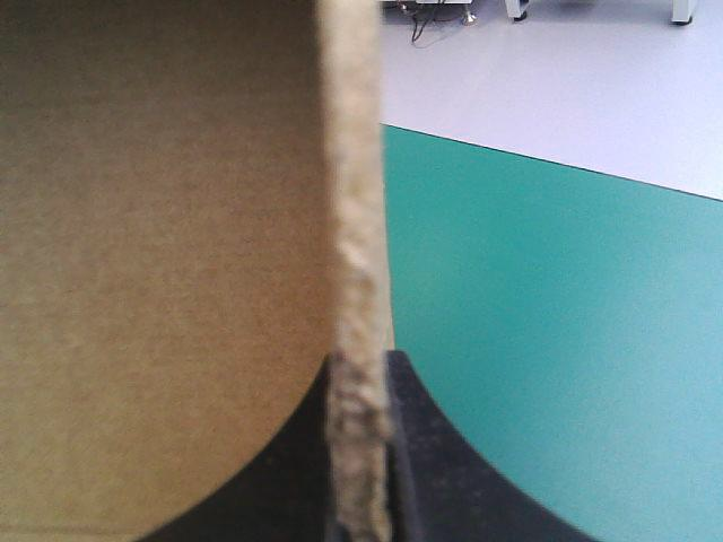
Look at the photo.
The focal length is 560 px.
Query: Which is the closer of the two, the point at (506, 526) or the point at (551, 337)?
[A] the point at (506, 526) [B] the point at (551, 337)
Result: [A] the point at (506, 526)
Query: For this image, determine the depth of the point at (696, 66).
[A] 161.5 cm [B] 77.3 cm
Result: [A] 161.5 cm
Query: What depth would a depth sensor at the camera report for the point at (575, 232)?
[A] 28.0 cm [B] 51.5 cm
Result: [B] 51.5 cm
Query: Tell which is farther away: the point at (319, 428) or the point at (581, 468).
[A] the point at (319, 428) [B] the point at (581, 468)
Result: [B] the point at (581, 468)
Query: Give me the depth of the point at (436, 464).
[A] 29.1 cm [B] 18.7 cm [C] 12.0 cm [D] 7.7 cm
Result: [D] 7.7 cm
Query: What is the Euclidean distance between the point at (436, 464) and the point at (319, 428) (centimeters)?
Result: 1.9 cm
